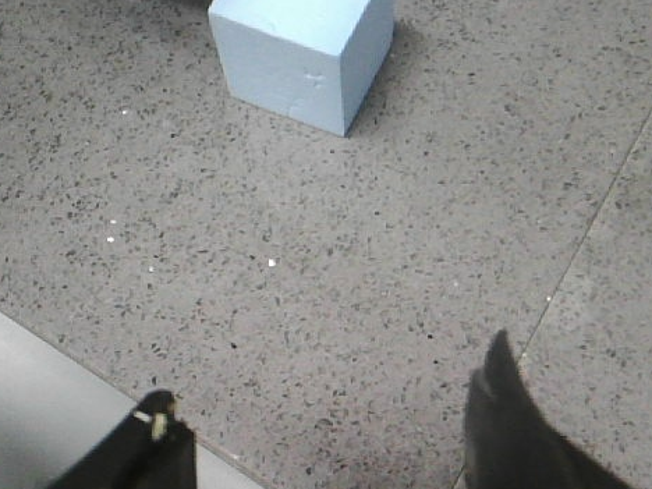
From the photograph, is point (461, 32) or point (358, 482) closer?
point (358, 482)

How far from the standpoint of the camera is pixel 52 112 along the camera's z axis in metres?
0.333

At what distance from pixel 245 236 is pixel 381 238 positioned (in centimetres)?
6.0

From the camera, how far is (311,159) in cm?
31.8

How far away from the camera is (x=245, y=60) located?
0.300 metres

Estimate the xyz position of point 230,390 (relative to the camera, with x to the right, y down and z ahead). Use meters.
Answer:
(-0.039, 0.059, 0.276)

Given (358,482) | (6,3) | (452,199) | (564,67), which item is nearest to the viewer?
(358,482)

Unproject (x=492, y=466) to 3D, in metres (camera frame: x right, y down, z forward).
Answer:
(0.024, 0.032, 0.099)

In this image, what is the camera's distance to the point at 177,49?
13.58 inches

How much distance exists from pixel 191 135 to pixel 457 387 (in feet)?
0.547

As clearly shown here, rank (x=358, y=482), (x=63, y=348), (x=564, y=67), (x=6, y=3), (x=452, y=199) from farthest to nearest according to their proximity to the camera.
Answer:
(x=6, y=3) > (x=564, y=67) > (x=452, y=199) > (x=63, y=348) > (x=358, y=482)

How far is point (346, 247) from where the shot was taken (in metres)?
0.299

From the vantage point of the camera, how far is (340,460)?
0.867 feet

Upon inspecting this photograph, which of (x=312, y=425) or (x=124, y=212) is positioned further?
(x=124, y=212)

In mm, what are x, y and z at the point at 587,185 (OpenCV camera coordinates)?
(115, -26, 307)

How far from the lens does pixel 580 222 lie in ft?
0.984

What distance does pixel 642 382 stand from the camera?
272mm

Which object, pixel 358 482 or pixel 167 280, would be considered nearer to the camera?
pixel 358 482

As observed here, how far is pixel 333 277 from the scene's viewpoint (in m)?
0.294

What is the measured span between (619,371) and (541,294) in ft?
0.135

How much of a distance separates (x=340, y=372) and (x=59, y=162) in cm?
16.6

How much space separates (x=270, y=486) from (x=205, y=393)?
0.147 feet

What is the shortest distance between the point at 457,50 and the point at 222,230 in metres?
0.145
